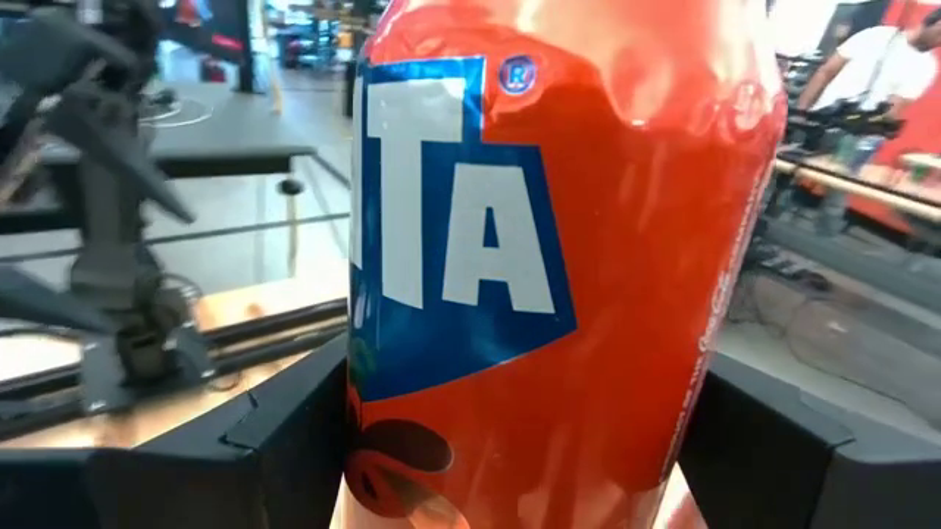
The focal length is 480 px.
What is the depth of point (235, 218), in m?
2.652
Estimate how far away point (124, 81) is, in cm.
26.1
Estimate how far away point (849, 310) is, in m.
2.671
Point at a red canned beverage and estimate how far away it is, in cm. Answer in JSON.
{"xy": [569, 122], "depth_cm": 5.4}
